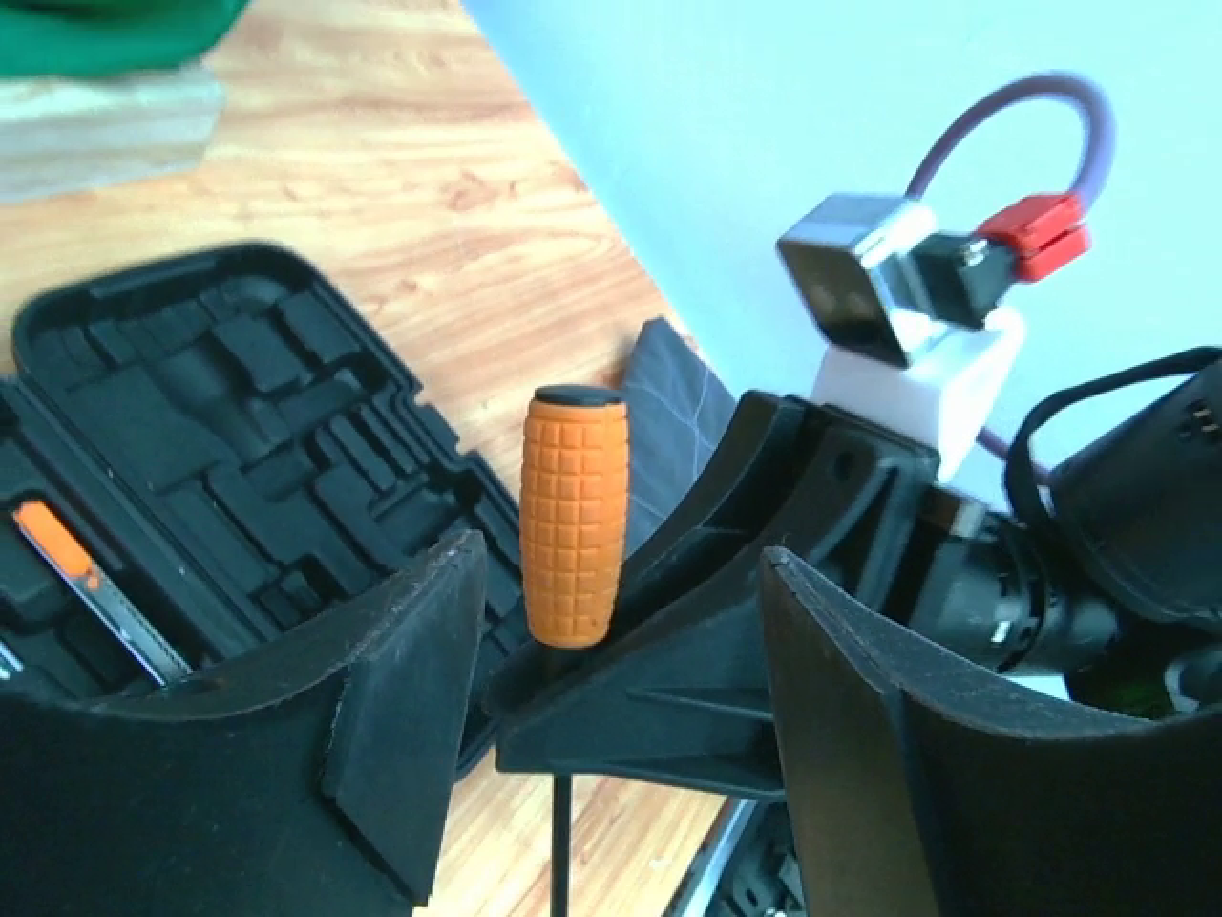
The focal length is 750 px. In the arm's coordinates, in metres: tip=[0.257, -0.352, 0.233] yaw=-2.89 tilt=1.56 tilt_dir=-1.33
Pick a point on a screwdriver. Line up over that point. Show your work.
Screwdriver: pixel (575, 438)
Going straight down, the gripper lands at: (249, 787)
Error right in the image ≈ -0.008 m, after correcting for the viewing angle (in raw pixels, the point is right of the landing spot)
Error up in the image ≈ 0.032 m
Image right, in the arm's axes = (cos(yaw), sin(yaw)) = (cos(-2.89), sin(-2.89)) = (-0.969, -0.249)
Image up, in the arm's axes = (-sin(yaw), cos(yaw)) = (0.249, -0.969)
Move = error right × image right + error up × image up = -0.008 × (-0.969, -0.249) + 0.032 × (0.249, -0.969) = (0.016, -0.029) m
Target = tip + move = (0.257, -0.352) + (0.016, -0.029) = (0.273, -0.381) m
Length of the move = √(0.016² + (-0.029)²) = 0.033 m
Lined up to begin with (within 0.02 m)? 0.033 ≥ 0.02, so no
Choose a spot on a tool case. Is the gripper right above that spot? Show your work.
Tool case: pixel (210, 419)
Going straight down, the gripper lands at: (249, 787)
Error right in the image ≈ -0.069 m
Error up in the image ≈ 0.137 m
Image right, in the arm's axes = (cos(yaw), sin(yaw)) = (cos(-2.89), sin(-2.89)) = (-0.969, -0.249)
Image up, in the arm's axes = (-sin(yaw), cos(yaw)) = (0.249, -0.969)
Move = error right × image right + error up × image up = -0.069 × (-0.969, -0.249) + 0.137 × (0.249, -0.969) = (0.101, -0.116) m
Target = tip + move = (0.257, -0.352) + (0.101, -0.116) = (0.358, -0.468) m
Length of the move = √(0.101² + (-0.116)²) = 0.154 m
Lined up (within 0.02 m)? 0.154 ≥ 0.02, so no
